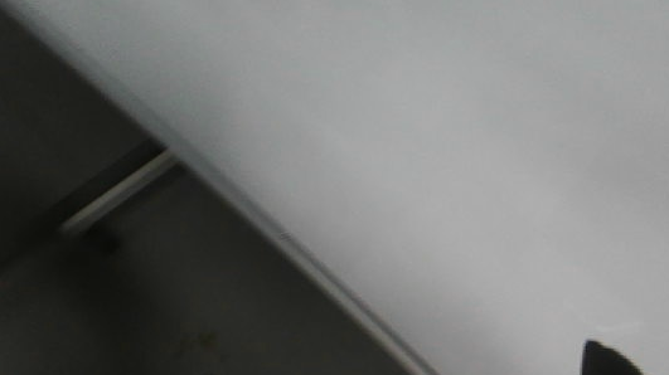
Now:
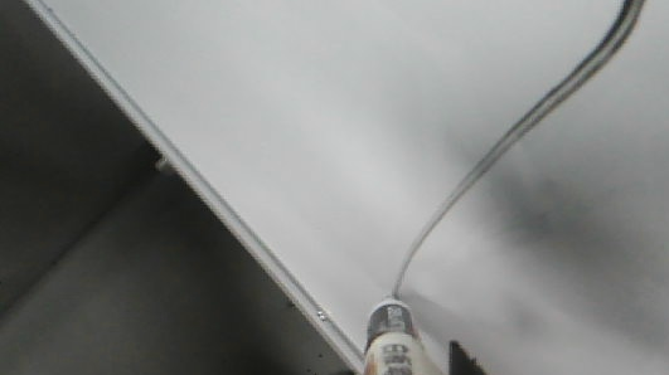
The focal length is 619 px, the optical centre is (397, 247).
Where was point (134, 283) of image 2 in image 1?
[19, 333]
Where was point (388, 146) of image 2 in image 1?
[344, 113]
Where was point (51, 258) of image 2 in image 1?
out of view
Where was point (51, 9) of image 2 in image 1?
[95, 55]
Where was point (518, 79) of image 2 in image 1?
[406, 75]
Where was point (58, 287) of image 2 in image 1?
out of view
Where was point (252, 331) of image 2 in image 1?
out of view
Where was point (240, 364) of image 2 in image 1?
out of view
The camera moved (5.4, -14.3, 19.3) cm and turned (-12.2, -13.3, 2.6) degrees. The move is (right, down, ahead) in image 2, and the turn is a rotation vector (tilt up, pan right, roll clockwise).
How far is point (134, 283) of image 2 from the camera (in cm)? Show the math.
Same point in image 1: (19, 333)
Lens distortion: small
Without the rotation = (19, 333) rotated by (12.2, 13.3, -2.6) degrees = (198, 210)
Parallax in y = 210 - 283 = -73 px
Pixels from centre = 210 - 247 = -37 px
Depth = (focal length * move down - pixels from centre * move ahead) / parallax = (619 * (-14.3) - (-37) * 19.3) / (-73) = (-8851.7 - (-714.1)) / (-73) = -8137.6 / (-73) = 111.5 cm
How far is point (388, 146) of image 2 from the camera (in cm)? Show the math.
Same point in image 1: (344, 113)
Lens distortion: small
Without the rotation = (344, 113) rotated by (12.2, 13.3, -2.6) degrees = (481, -36)
Parallax in y = -36 - 146 = -182 px
Pixels from centre = -36 - 247 = -283 px
Depth = (focal length * move down - pixels from centre * move ahead) / parallax = (619 * (-14.3) - (-283) * 19.3) / (-182) = (-8851.7 - (-5461.9)) / (-182) = -3389.8 / (-182) = 18.6 cm
